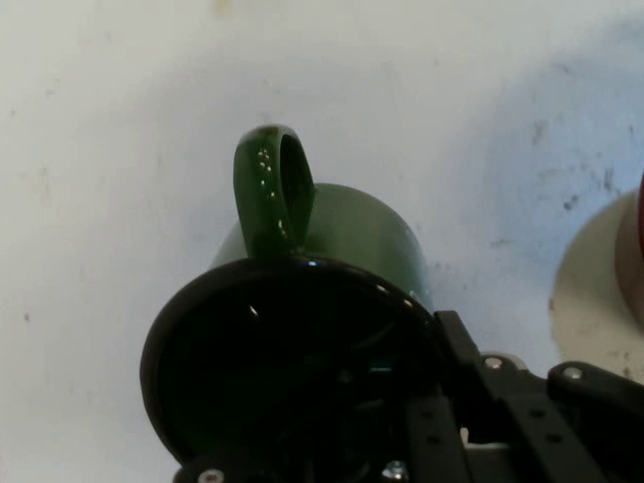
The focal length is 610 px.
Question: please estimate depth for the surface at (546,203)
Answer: I'd estimate 25 cm.

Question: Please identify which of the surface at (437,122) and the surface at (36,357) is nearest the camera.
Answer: The surface at (437,122), it seems.

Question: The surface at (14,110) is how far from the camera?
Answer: Depth: 34 cm.

